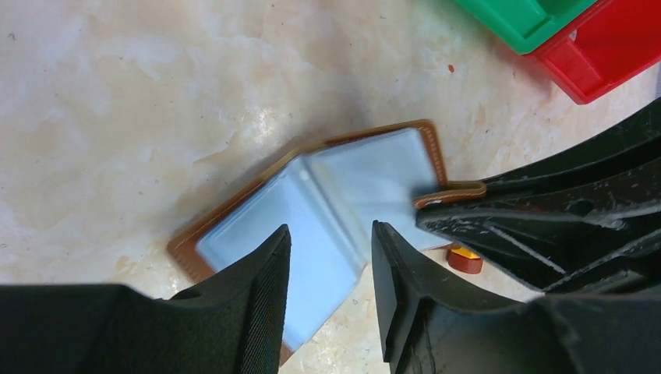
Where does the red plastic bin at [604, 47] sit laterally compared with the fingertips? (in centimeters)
The off-center distance of the red plastic bin from the gripper centerline is 25.0 centimeters right.

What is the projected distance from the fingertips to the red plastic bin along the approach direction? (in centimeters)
The along-axis distance from the fingertips to the red plastic bin works out to 21.9 centimeters.

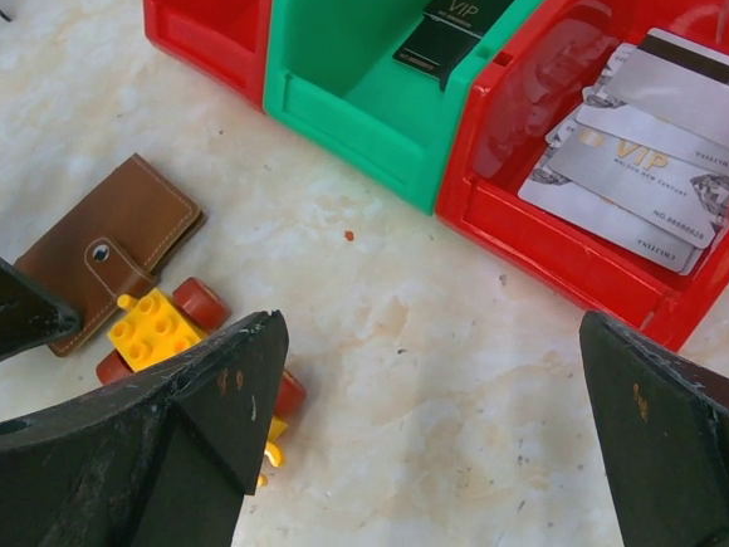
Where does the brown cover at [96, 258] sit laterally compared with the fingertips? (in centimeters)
The off-center distance of the brown cover from the gripper centerline is 18.3 centimeters left.

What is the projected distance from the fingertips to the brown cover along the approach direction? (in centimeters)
The along-axis distance from the fingertips to the brown cover works out to 10.5 centimeters.

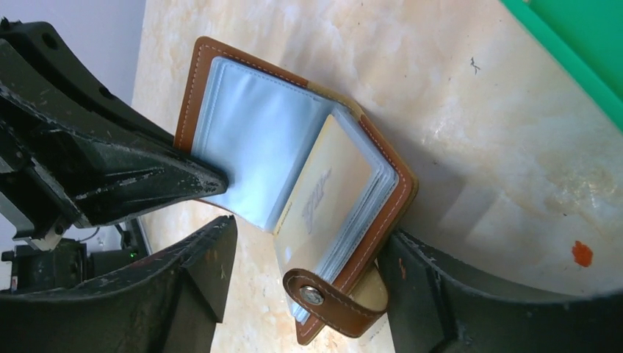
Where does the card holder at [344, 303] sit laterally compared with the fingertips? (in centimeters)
The off-center distance of the card holder at [344, 303] from the gripper centerline is 1.6 centimeters right.

